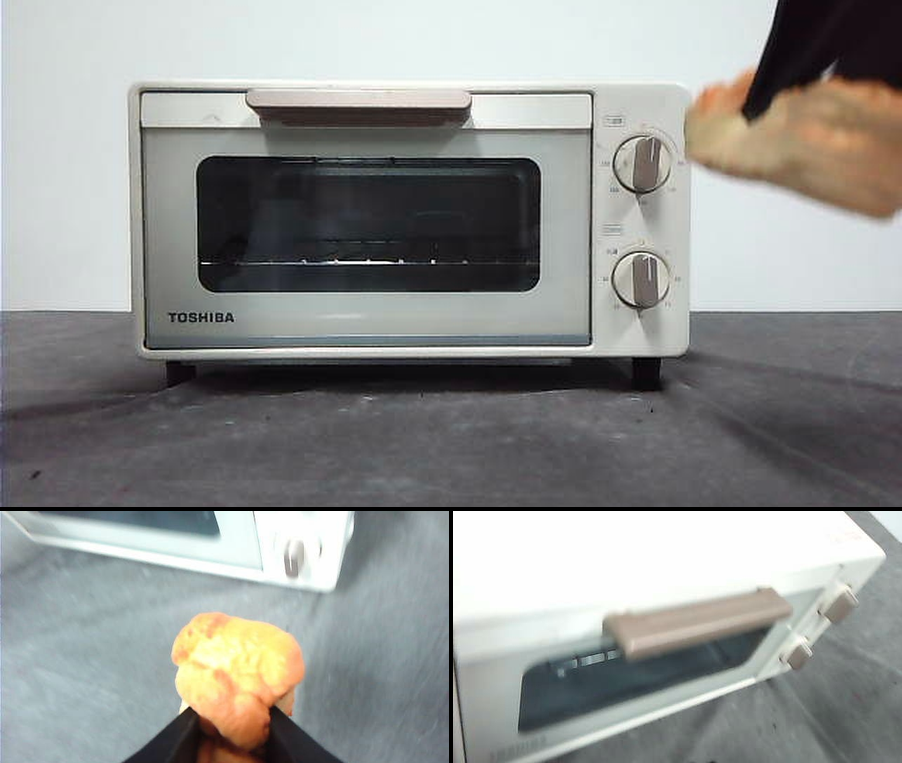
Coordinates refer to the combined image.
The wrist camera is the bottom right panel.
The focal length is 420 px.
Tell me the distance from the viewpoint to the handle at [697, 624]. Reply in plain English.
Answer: The handle at [697, 624] is at a depth of 25.5 cm.
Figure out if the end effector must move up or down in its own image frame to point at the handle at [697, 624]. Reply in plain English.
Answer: From the wrist cam's viewpoint, getting the tool on the handle at [697, 624] means going up.
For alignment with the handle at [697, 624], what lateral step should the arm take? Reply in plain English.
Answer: The left/right displacement of the handle at [697, 624] relative to the tool tip is 0.4 cm left.
